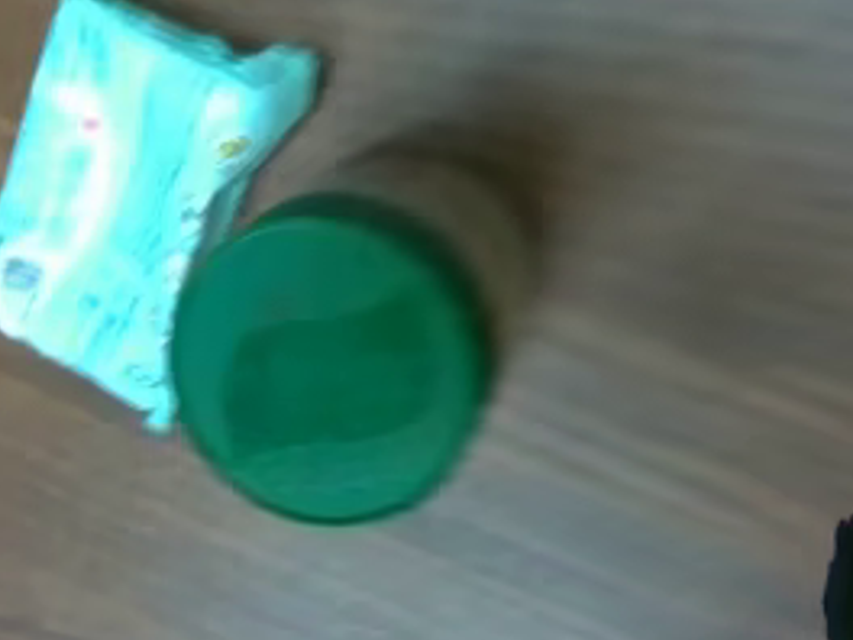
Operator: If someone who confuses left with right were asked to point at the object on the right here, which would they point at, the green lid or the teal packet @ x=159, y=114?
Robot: The teal packet
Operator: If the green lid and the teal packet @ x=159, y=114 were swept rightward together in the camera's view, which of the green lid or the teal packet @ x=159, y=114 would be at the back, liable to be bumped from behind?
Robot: The teal packet
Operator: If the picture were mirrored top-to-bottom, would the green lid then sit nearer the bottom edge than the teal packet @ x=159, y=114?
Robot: No
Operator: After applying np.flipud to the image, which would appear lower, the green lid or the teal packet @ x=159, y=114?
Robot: The teal packet
